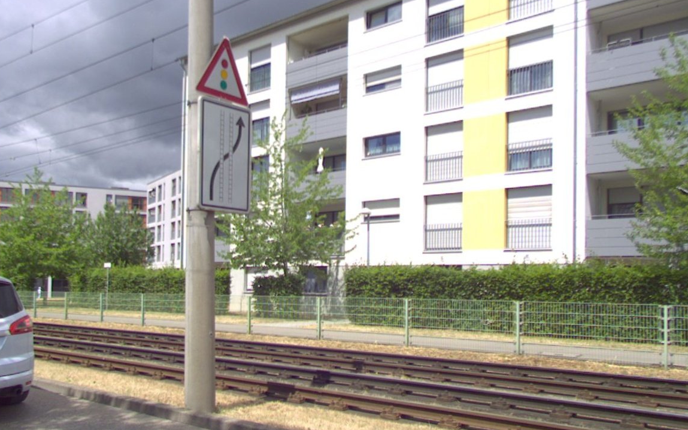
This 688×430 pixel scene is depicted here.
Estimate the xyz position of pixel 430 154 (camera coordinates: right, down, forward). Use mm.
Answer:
(3410, -2342, 24886)

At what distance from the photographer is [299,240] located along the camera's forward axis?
21.6 m

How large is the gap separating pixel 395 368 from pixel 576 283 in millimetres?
8335

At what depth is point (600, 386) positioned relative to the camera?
32.8 feet

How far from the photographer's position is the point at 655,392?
961 centimetres

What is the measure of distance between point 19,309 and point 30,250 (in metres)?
26.8

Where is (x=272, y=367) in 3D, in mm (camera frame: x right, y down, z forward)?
(-1449, 2982, 11791)

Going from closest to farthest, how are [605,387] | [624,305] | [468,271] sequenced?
[605,387]
[624,305]
[468,271]

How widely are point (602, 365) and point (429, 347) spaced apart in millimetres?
3479

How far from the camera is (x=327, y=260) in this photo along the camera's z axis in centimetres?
2268

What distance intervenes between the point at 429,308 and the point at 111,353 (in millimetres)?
10157

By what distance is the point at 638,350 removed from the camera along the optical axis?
43.9ft

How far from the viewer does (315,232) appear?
27406mm

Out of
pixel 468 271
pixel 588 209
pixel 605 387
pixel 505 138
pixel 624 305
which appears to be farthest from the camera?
pixel 505 138

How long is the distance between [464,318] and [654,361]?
282 inches

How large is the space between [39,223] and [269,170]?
1345 cm

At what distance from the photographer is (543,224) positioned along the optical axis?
22.1 meters

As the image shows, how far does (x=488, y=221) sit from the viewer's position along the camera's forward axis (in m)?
23.0

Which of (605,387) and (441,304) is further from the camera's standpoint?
(441,304)

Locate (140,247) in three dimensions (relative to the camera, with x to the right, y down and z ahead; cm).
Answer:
(-1447, 223, 4113)

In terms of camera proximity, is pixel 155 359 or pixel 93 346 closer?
pixel 155 359

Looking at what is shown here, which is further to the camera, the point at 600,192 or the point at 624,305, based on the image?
the point at 600,192

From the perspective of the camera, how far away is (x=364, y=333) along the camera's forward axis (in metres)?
17.5
